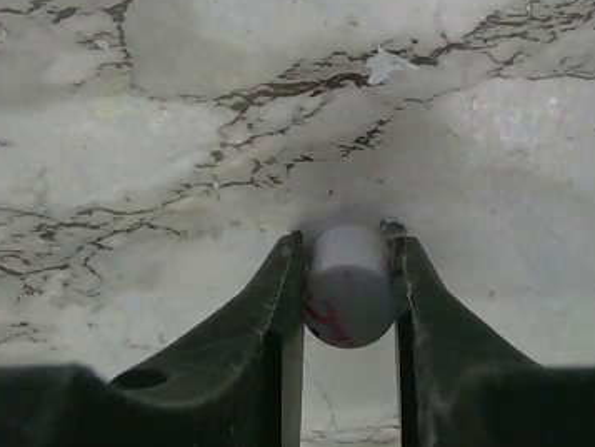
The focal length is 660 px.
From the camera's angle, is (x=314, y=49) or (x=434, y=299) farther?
(x=314, y=49)

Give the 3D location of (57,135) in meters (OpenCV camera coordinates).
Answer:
(-0.051, -0.019, 0.146)

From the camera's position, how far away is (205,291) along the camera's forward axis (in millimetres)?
163

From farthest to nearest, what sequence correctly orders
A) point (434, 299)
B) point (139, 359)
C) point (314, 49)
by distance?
point (139, 359)
point (314, 49)
point (434, 299)

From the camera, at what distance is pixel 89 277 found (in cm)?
16.4

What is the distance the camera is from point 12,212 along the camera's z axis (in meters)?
0.157

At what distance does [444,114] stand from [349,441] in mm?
97

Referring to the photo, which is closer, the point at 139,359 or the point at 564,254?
the point at 564,254

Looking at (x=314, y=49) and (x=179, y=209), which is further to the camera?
(x=179, y=209)

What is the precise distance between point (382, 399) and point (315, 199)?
61mm

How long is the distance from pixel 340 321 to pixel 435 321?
0.048 meters

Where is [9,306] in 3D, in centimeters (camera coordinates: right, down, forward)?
(-6.9, 1.9, 16.9)

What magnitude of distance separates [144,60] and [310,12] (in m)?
0.036

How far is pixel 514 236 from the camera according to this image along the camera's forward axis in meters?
0.149

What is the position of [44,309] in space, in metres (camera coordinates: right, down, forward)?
(-0.061, 0.020, 0.169)

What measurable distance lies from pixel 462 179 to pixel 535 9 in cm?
4.0

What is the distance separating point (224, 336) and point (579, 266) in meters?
0.097

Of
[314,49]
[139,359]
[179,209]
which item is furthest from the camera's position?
[139,359]

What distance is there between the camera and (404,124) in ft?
0.453

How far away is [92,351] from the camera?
0.174 metres

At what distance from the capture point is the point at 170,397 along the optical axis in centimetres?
6.9

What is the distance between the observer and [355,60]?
13.2 centimetres

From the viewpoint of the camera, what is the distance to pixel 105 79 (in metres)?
0.139
